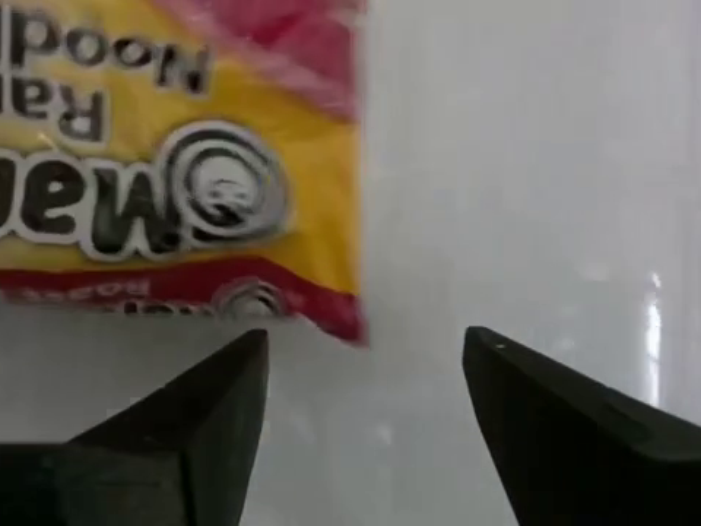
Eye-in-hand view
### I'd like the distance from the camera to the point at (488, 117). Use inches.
I'd estimate 5.8in.

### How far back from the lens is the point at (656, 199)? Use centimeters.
About 18.1cm from the camera.

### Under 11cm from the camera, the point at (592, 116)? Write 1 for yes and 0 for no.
0

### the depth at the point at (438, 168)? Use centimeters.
Its depth is about 14.2cm.

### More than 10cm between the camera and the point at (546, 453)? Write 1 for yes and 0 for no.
0

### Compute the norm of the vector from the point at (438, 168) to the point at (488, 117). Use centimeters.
Just about 2.4cm.

